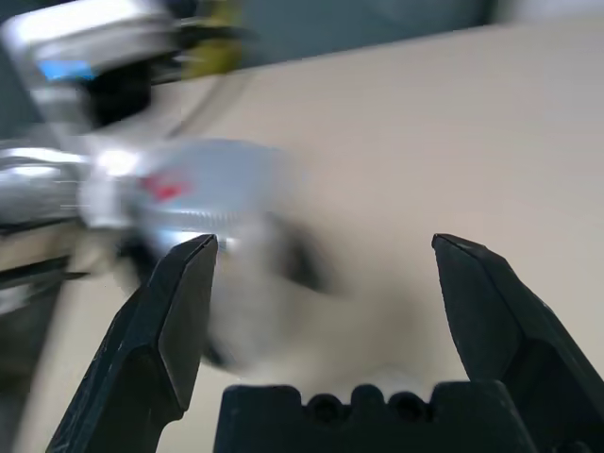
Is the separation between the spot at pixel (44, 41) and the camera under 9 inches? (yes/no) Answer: yes
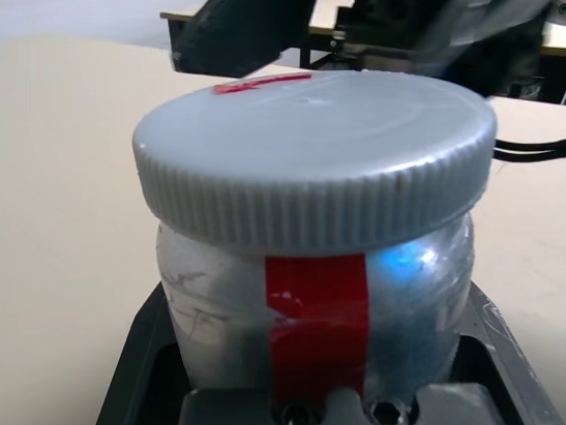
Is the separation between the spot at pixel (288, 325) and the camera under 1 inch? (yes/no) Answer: no
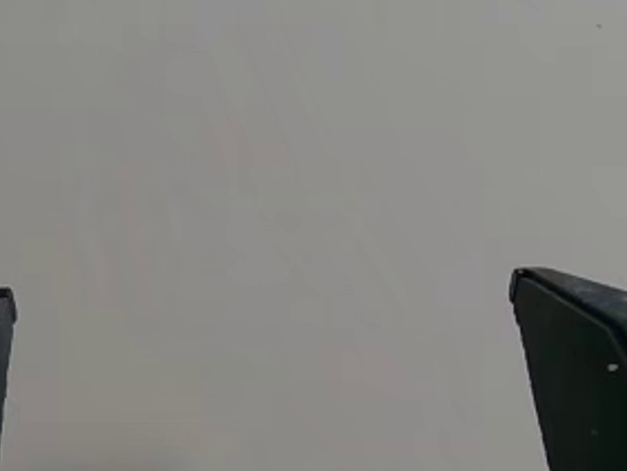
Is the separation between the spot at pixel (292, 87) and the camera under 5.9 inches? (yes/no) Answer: no
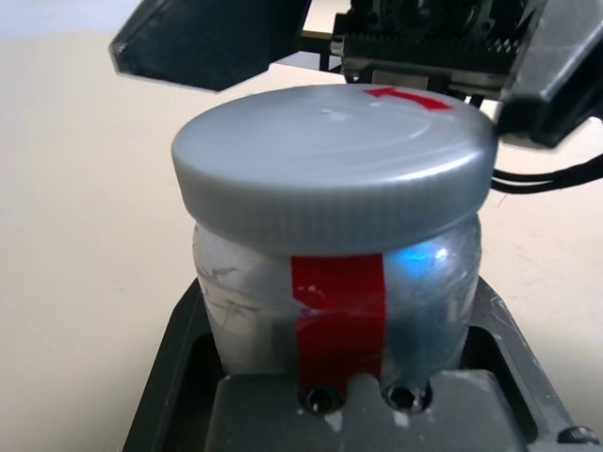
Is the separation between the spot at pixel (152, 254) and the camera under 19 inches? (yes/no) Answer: yes
